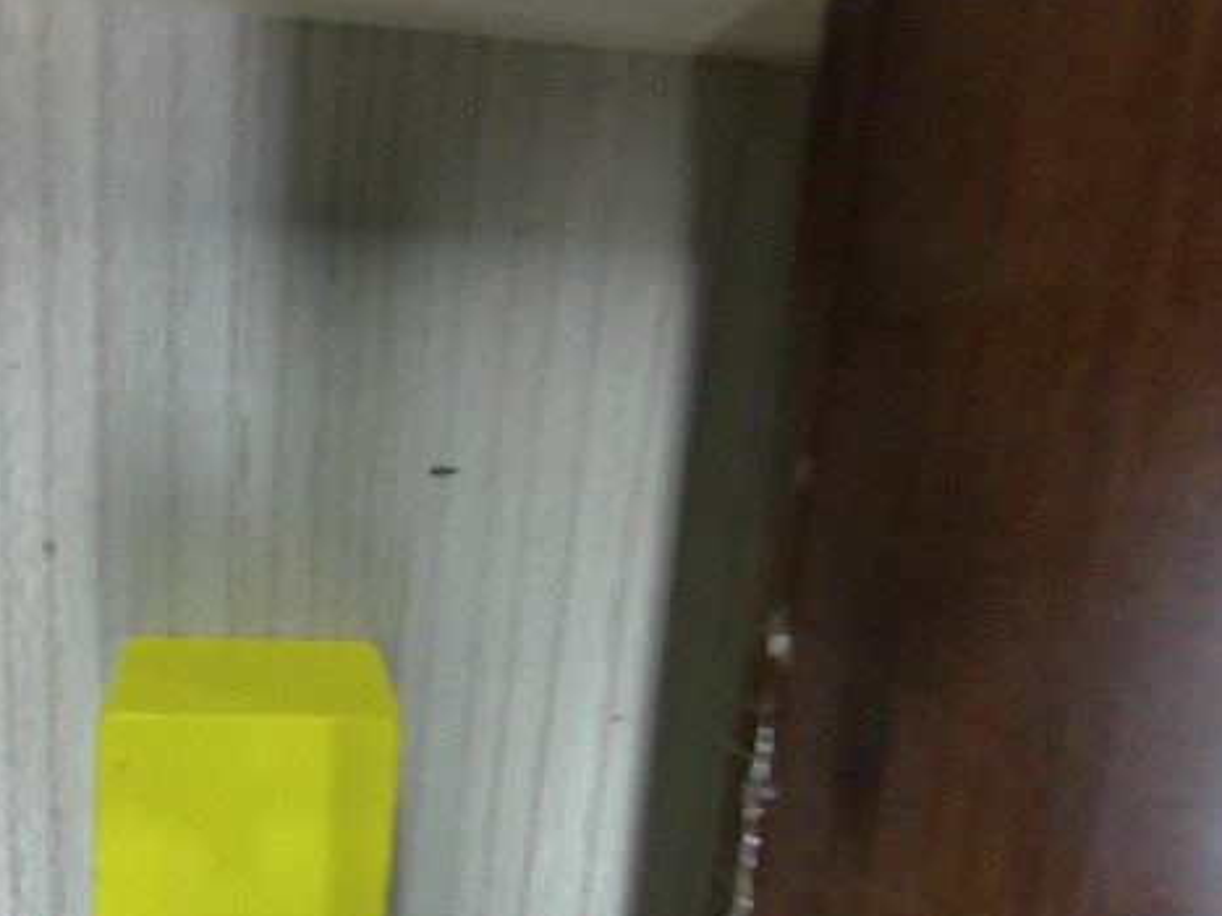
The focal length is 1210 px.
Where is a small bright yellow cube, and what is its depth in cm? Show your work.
Location: (244, 752)
Opposite edges: (98, 815), (391, 815)
Apparent span = 391 − 98 = 293 px
Real span ≈ 4.7 cm
Distance from the camera = focal length × real span ÷ apparent span = 1210 × 4.7 ÷ 293 = 19.4 cm
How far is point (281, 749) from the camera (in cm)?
19.6
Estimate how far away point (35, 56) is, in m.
0.205
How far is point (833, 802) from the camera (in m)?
0.175
